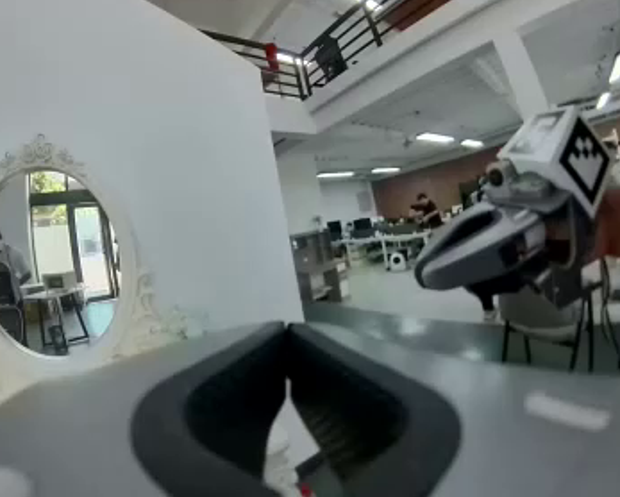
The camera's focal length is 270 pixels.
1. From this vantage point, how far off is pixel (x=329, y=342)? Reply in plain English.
The depth is 0.10 meters.
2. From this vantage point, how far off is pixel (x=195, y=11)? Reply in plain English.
The depth is 3.63 meters.
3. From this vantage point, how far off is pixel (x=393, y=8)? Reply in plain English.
The depth is 2.11 meters.
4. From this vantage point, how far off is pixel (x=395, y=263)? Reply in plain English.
The depth is 5.44 meters.
